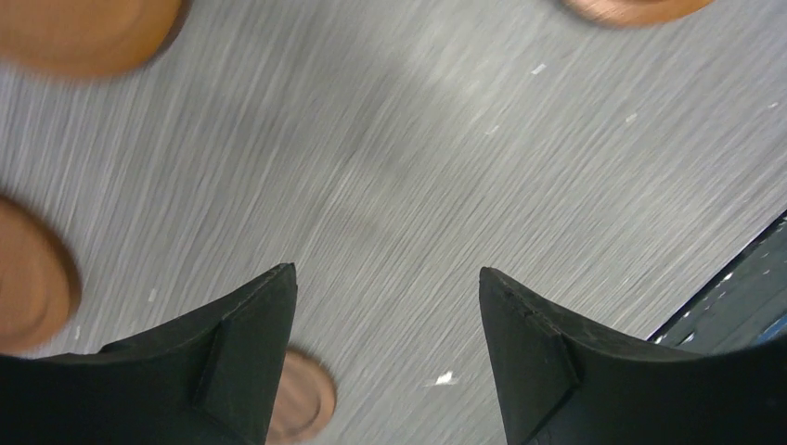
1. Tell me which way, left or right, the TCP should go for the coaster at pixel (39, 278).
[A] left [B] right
[A]
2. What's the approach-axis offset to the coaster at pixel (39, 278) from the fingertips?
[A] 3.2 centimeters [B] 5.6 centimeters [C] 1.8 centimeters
[A]
